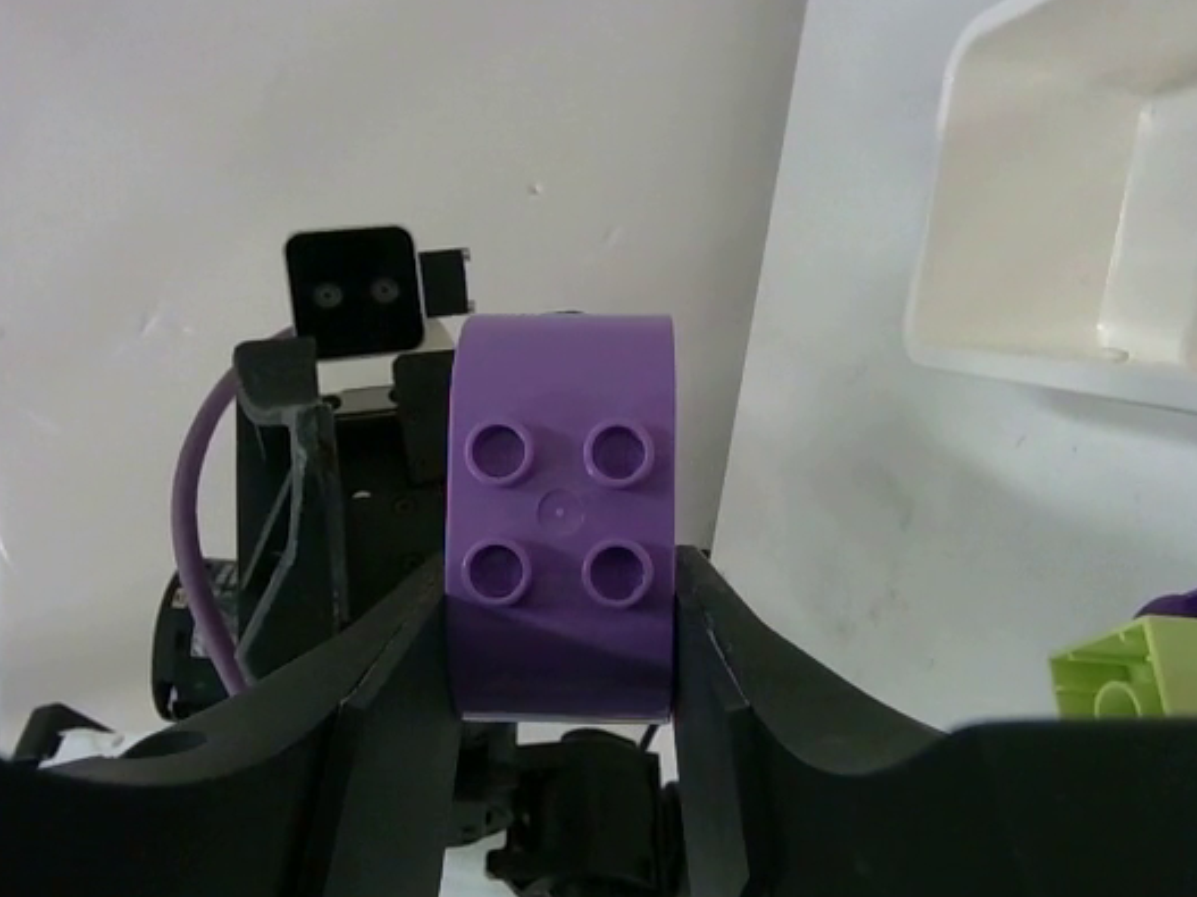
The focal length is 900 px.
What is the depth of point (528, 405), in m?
0.13
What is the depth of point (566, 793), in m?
0.44
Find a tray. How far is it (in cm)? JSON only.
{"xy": [1077, 171], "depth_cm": 25.8}
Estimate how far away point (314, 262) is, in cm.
28.7
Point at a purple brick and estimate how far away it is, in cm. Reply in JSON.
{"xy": [564, 498], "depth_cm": 12.3}
